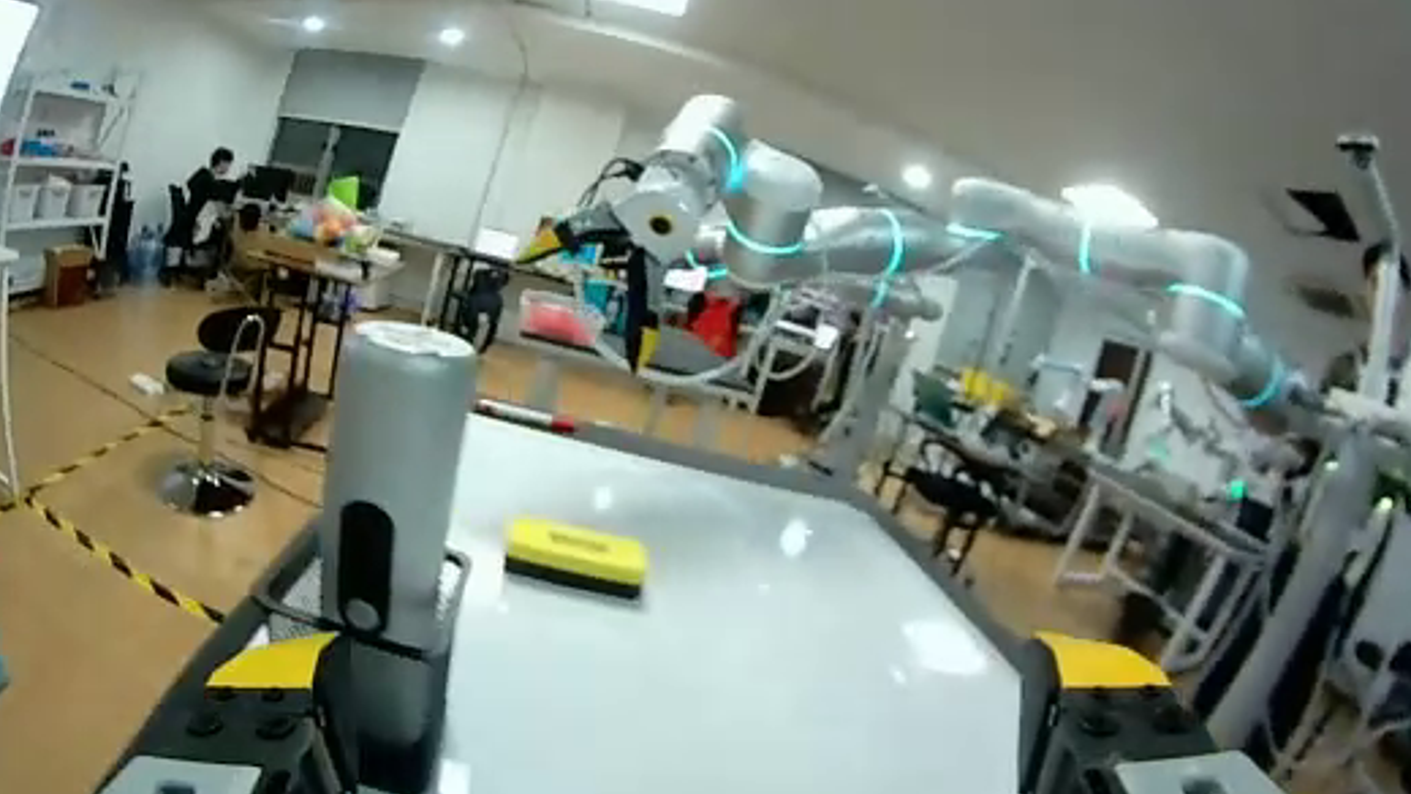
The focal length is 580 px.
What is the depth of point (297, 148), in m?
4.061
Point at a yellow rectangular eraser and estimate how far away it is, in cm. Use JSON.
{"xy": [558, 553], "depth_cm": 40.0}
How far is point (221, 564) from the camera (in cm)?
115.1
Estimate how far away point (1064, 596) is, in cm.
280.4
